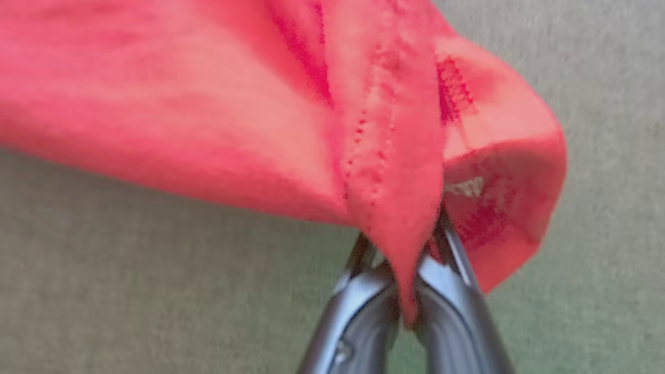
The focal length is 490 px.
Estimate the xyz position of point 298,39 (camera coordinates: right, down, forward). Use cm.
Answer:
(-0.9, -3.7, 12.3)

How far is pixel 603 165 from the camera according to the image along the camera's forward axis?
14.1 centimetres

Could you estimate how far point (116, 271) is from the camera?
125mm

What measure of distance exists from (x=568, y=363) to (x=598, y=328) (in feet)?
0.042

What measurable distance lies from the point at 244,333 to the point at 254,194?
0.039 meters

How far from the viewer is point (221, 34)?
0.407ft

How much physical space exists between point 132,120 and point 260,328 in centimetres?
5.6

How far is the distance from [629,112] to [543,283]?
66 mm

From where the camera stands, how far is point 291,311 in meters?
0.125

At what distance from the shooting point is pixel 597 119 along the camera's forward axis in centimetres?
14.5

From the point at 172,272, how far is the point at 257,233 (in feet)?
0.069

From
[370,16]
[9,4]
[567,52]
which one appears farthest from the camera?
[567,52]

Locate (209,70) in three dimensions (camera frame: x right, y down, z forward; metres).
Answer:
(-0.028, -0.027, 0.116)

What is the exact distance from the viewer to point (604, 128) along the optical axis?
144 mm

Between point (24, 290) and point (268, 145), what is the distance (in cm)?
6.7

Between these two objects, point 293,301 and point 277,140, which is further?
point 293,301

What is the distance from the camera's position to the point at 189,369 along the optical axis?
122mm

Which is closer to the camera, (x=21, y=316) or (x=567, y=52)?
(x=21, y=316)

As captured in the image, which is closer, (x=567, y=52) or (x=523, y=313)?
(x=523, y=313)

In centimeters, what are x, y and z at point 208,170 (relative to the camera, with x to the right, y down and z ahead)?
(-2.5, -0.4, 10.5)

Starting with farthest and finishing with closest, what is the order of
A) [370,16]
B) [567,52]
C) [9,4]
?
[567,52] → [9,4] → [370,16]

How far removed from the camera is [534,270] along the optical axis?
0.428 feet

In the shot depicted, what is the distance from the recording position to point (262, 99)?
111mm
